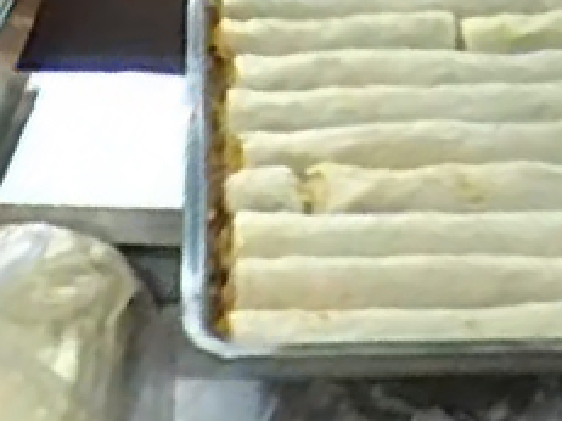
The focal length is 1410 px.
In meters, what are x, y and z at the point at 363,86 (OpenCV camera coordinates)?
(0.068, -0.102, 1.161)

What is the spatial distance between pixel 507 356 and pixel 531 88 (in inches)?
13.67

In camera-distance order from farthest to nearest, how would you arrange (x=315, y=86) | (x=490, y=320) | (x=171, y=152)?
1. (x=171, y=152)
2. (x=315, y=86)
3. (x=490, y=320)

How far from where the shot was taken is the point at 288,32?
1.240 metres

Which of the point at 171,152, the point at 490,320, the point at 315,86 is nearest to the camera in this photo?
the point at 490,320

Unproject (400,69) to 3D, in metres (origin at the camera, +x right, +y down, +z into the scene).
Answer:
(0.099, -0.117, 1.177)

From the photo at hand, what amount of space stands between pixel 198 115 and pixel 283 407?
24.9 cm

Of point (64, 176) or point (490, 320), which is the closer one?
point (490, 320)

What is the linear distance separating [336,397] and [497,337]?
0.709ft

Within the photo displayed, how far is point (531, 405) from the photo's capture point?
41.88 inches

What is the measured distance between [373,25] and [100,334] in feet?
1.301

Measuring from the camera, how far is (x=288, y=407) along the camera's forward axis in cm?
106.7

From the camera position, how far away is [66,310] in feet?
3.334

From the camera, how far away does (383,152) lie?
1083 mm

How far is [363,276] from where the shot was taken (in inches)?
37.11

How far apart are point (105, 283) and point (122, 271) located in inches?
0.90

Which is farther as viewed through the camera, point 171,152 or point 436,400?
point 171,152

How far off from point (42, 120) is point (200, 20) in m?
0.172

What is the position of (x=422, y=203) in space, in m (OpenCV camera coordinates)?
(0.103, -0.005, 1.035)

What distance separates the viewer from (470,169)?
1068 mm

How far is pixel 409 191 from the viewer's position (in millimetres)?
1043

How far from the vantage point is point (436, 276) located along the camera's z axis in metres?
0.948

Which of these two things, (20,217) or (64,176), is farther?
(64,176)
